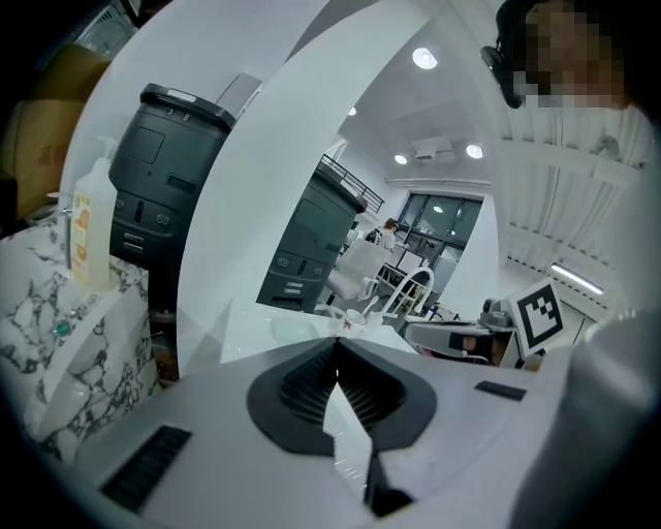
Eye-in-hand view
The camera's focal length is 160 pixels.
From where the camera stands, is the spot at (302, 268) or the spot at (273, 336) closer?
The spot at (273, 336).
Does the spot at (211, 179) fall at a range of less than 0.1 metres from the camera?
No.
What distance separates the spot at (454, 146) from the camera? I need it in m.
3.182 metres.
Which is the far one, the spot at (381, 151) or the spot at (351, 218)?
The spot at (381, 151).
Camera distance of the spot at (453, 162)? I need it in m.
3.781 metres.
